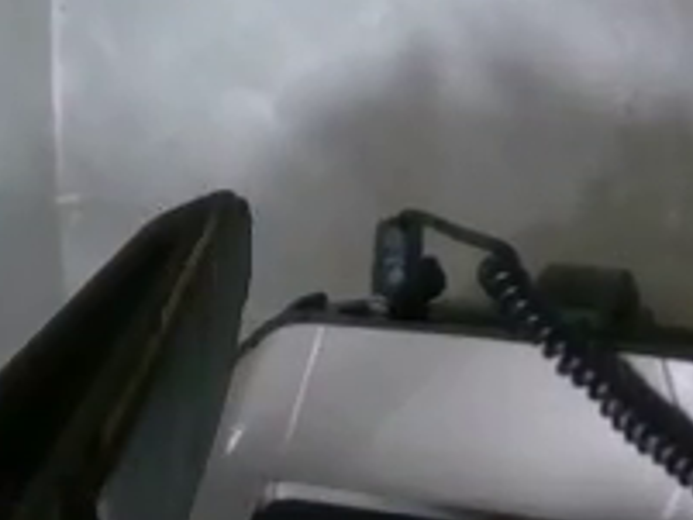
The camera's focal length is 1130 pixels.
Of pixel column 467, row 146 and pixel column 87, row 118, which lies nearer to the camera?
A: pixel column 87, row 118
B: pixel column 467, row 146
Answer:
B
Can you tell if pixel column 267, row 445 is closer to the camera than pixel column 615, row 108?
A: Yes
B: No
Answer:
A
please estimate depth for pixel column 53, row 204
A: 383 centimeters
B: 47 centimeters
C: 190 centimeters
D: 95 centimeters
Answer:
D
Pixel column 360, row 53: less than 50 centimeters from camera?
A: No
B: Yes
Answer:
A
